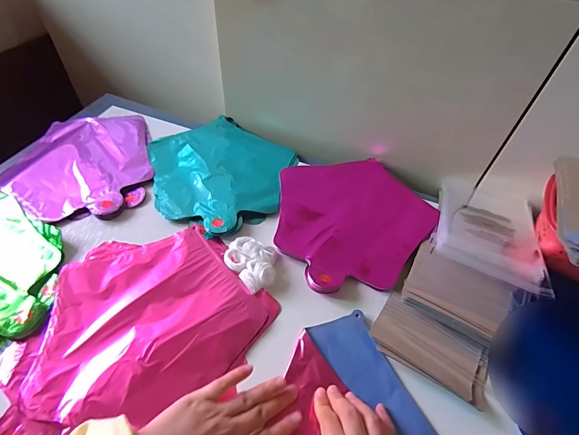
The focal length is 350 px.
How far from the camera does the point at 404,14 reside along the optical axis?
2.168ft

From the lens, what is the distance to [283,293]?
0.424m

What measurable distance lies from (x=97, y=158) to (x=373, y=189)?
1.446ft

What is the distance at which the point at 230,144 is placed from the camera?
60.5 cm

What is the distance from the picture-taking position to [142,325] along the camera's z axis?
0.382 meters

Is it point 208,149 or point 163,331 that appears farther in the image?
point 208,149

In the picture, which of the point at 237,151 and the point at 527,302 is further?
the point at 237,151

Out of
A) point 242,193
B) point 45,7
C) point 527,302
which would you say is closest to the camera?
point 527,302

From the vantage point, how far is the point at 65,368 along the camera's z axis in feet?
1.142

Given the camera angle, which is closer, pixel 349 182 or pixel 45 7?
pixel 349 182

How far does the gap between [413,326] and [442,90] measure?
0.478 m

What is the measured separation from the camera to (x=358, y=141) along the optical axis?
0.729 meters

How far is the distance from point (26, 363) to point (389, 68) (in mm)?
730

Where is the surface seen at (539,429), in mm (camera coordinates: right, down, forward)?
(249, 211, 344)

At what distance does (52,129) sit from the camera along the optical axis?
62.4cm

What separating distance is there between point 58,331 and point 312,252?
0.990ft

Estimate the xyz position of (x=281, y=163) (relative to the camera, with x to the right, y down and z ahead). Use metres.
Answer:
(-0.013, -0.089, 0.578)

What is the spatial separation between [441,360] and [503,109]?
454 millimetres

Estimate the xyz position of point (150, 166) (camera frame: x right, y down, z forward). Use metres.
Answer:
(-0.221, -0.082, 0.551)

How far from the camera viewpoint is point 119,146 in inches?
22.73

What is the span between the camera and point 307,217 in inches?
19.67

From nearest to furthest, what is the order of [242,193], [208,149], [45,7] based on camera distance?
[242,193] < [208,149] < [45,7]

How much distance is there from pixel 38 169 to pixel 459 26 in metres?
0.760
